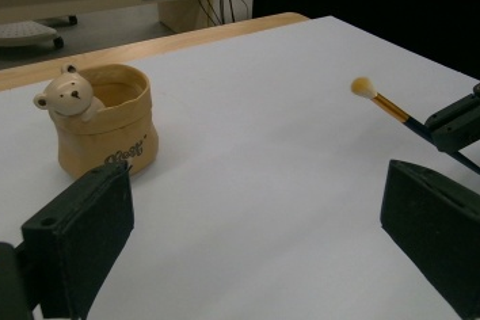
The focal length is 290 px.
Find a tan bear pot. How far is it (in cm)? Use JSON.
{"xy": [115, 137], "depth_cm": 22.5}
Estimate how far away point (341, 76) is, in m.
0.434
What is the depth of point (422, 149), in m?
0.323
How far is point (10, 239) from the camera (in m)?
0.212
